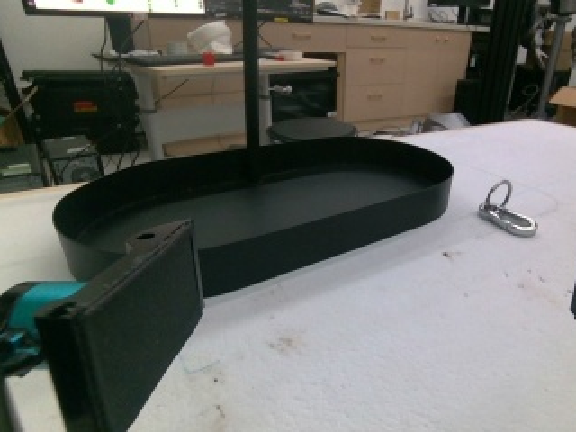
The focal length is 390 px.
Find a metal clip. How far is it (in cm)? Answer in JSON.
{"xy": [515, 222], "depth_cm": 29.1}
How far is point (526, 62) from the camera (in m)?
3.468
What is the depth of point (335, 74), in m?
2.872
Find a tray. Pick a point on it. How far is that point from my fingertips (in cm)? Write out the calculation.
Where the fingertips would meet: pixel (383, 237), depth ≈ 11.2 cm
Tray: pixel (290, 202), depth ≈ 32.3 cm
Forward = object depth - fingertip depth = 32.3 - 11.2 = 21.1 cm
Right of the fingertips ≈ -5.7 cm
Down from the fingertips ≈ -1.6 cm
Distance = sqrt(forward^2 + right^2 + down^2) = sqrt(21.1^2 + (-5.7)^2 + (-1.6)^2) = 21.9 cm
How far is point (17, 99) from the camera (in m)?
2.108
